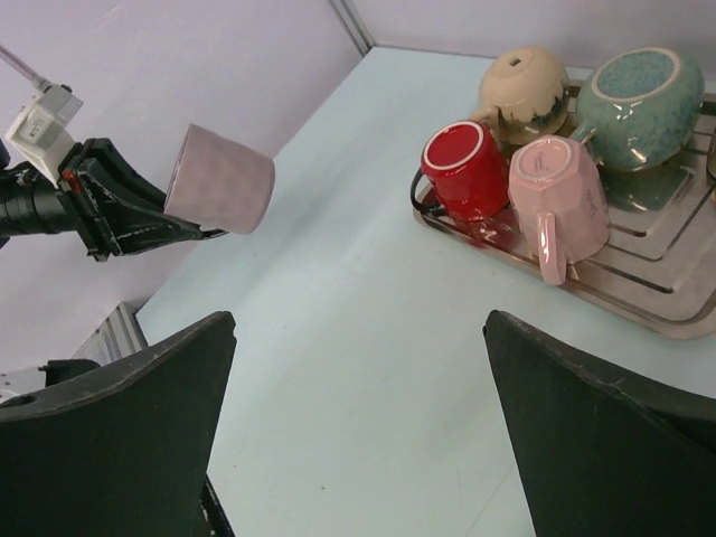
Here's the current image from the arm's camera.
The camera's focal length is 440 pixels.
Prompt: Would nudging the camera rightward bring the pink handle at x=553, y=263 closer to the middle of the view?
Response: yes

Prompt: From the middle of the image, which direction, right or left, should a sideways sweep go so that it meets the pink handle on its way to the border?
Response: right

